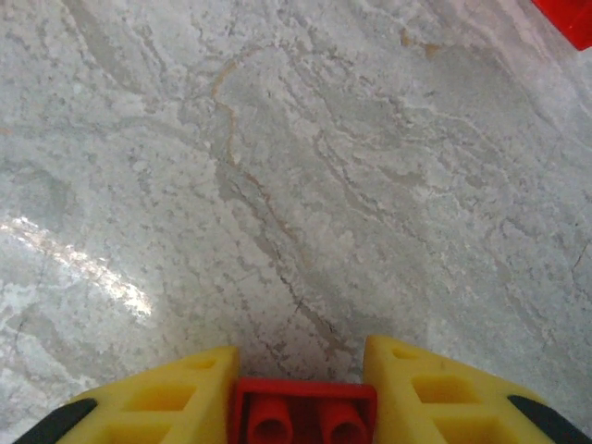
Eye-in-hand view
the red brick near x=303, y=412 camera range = 0.08 m
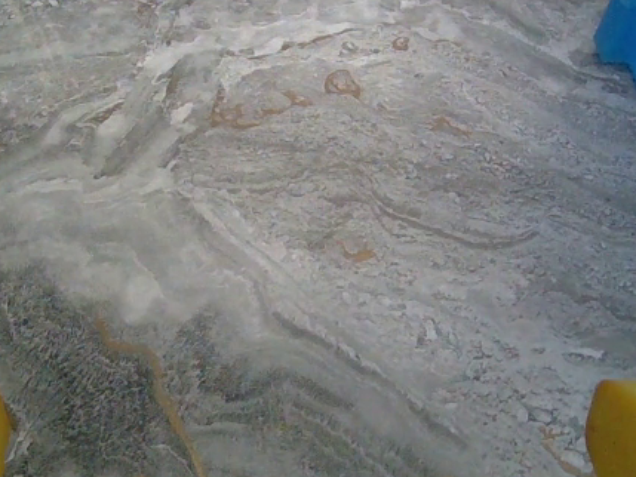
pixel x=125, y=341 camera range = 0.16 m
